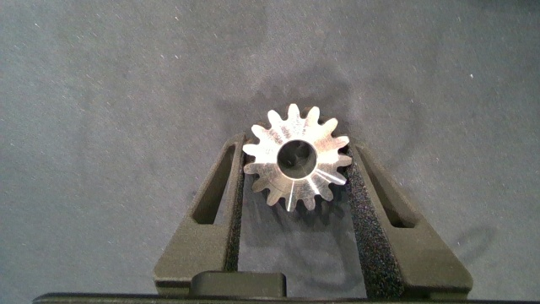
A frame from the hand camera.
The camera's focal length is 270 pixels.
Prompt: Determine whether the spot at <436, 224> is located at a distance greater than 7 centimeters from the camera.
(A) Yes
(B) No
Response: A

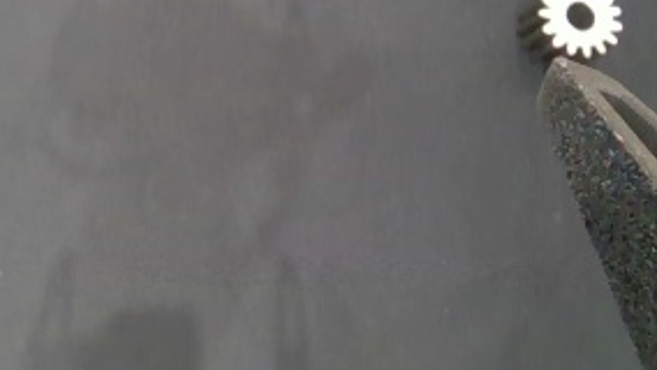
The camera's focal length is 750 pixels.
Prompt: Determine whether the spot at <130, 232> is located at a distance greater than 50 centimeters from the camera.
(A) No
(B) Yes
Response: A

